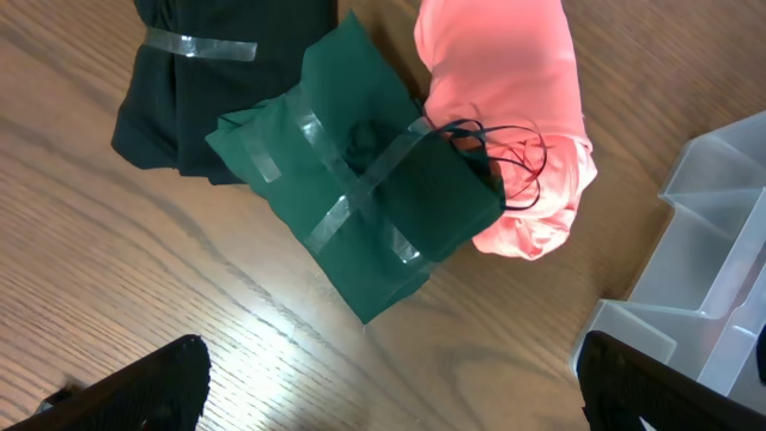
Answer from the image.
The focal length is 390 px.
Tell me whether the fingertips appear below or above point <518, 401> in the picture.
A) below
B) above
B
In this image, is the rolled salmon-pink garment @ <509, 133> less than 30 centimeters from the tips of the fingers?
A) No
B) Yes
B
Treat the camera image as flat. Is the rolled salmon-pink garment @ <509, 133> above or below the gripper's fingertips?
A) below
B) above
B
